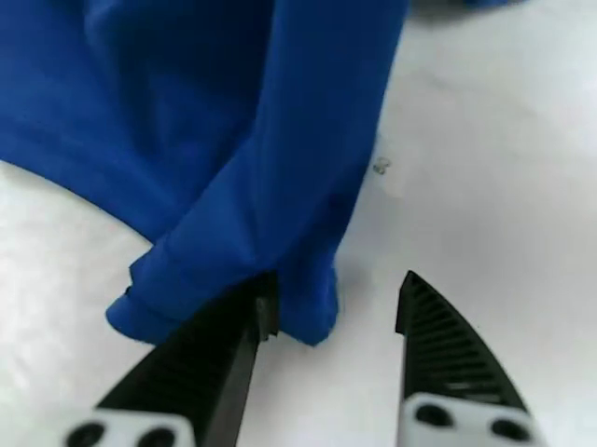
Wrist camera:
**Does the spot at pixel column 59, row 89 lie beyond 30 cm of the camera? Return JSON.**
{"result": false}

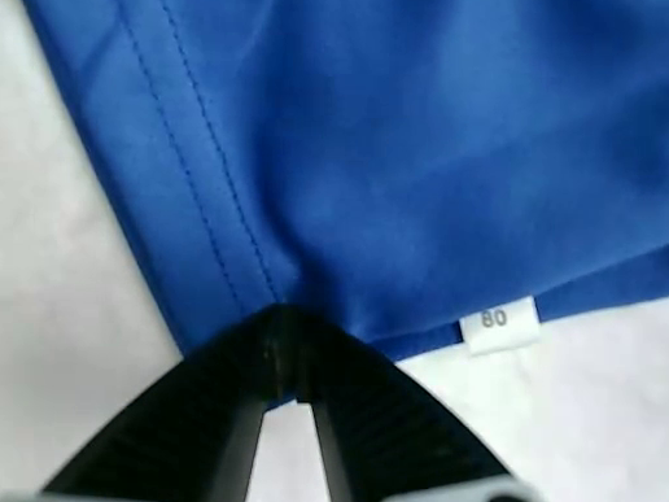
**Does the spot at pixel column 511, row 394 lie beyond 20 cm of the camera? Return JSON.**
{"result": false}

